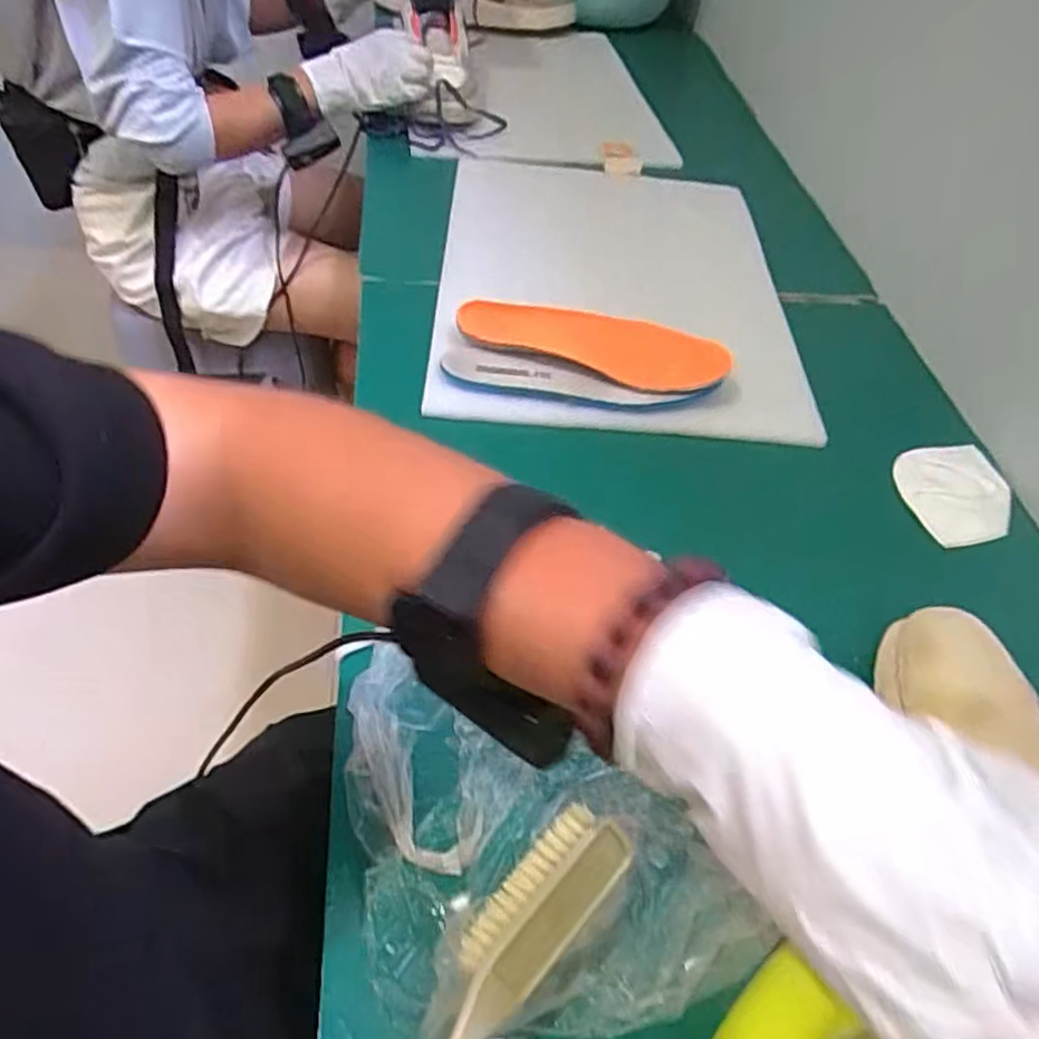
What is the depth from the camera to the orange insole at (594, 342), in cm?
67.0
